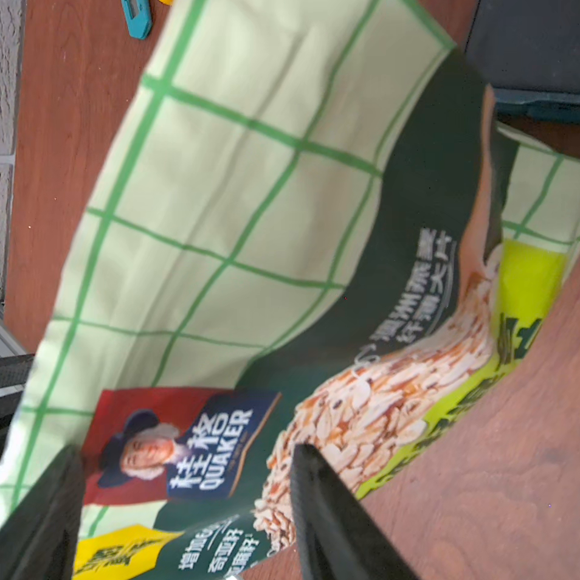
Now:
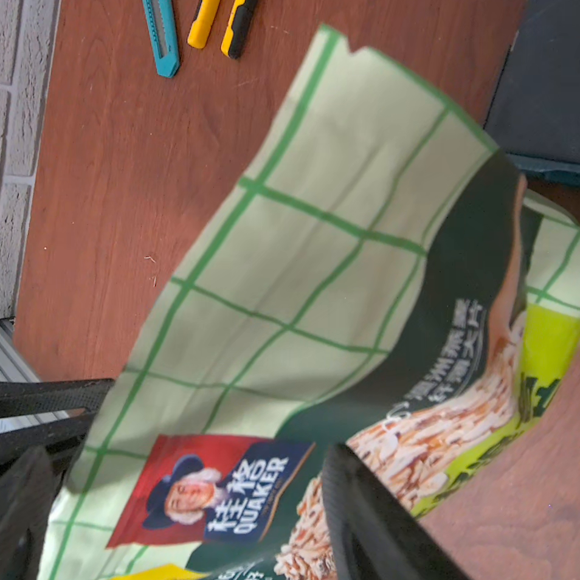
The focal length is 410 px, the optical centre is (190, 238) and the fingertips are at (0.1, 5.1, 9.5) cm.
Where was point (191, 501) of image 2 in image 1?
[149, 457]
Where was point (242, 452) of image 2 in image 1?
[201, 405]
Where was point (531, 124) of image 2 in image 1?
[510, 52]
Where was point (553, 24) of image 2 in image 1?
out of view
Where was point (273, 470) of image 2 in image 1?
[237, 424]
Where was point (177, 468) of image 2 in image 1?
[129, 424]
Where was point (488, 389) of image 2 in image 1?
[462, 328]
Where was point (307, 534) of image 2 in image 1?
[280, 487]
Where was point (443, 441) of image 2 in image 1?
[419, 386]
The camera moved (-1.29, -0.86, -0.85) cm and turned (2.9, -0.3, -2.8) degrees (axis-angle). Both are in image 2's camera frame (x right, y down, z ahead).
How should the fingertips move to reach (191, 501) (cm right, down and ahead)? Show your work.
Match in image 1: (149, 457)
Lens distortion: small
Without the rotation = (149, 457) rotated by (-2.9, 0.3, 2.8) degrees = (139, 482)
Shift in x = 139 - 191 = -52 px
Pixels from centre = 139 - 190 = -51 px
Depth = (focal length * move right - pixels from centre * move ahead) / shift = (410 * (-1.29) - (-51) * (-0.85)) / (-52) = (-528.9 - 43.35) / (-52) = -572.25 / (-52) = 11.0 cm
Right of the camera ~ 0.0 cm
Down from the camera ~ 6.6 cm
From the fingertips = (right, down, depth) - fingertips = (0.0, 6.6, 11.0) - (0.1, 5.1, 9.5) = (-0.1, 1.5, 1.5) cm
Between the fingers? no
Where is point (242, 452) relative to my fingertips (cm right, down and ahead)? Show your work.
Match in image 1: (201, 405)
Lens distortion: small
Without the rotation = (201, 405) rotated by (-2.9, 0.3, 2.8) degrees = (195, 430)
Shift in x = 195 - 242 = -47 px
Pixels from centre = 195 - 190 = 5 px
Depth = (focal length * move right - pixels from centre * move ahead) / shift = (410 * (-1.29) - 5 * (-0.85)) / (-47) = (-528.9 - (-4.25)) / (-47) = -524.65 / (-47) = 11.2 cm
Right of the camera ~ 1.4 cm
Down from the camera ~ 5.5 cm
From the fingertips = (right, down, depth) - fingertips = (1.4, 5.5, 11.2) - (0.1, 5.1, 9.5) = (1.3, 0.4, 1.7) cm
Between the fingers? maybe
